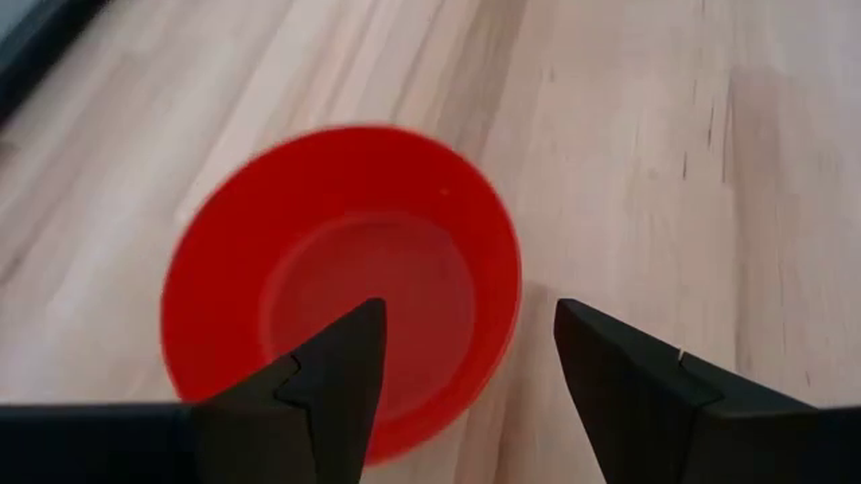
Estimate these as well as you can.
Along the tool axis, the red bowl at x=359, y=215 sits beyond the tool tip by 9.3 cm.
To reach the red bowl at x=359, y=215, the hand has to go left.
